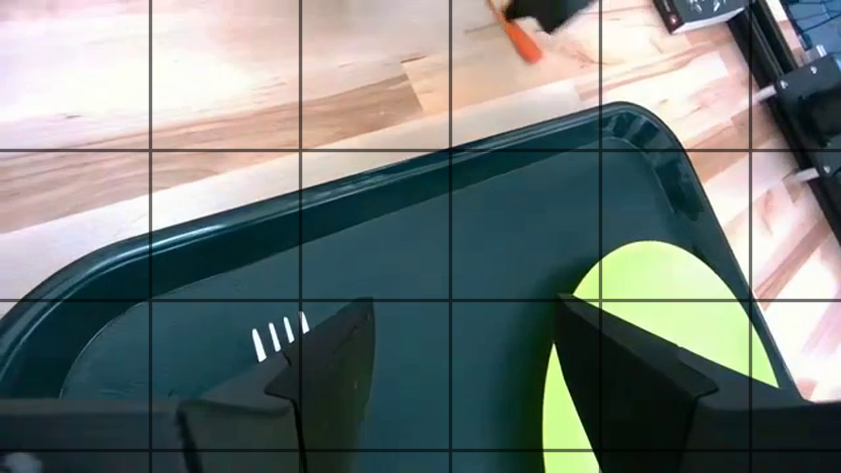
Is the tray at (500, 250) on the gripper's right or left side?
right
